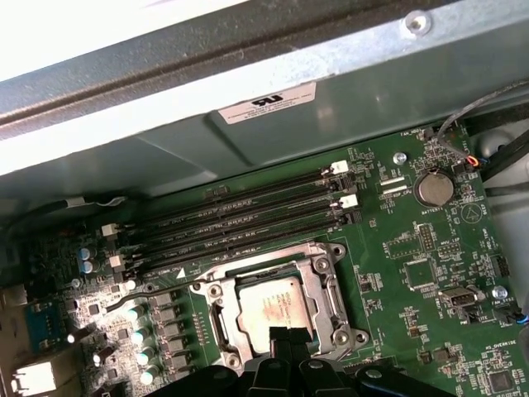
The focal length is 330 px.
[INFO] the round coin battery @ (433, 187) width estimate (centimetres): 2.2
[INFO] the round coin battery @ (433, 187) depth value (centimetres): 19.6
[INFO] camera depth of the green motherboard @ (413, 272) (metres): 0.202
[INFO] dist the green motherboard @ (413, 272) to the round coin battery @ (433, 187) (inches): 2.1
